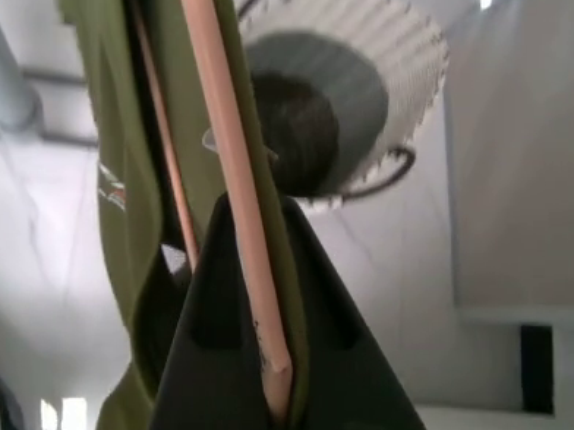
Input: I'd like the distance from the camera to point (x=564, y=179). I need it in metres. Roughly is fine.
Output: 1.13 m
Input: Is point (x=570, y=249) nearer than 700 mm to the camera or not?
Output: nope
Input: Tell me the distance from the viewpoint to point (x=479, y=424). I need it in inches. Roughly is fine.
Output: 46 in
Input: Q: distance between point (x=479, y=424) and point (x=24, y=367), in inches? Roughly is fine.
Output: 40 in
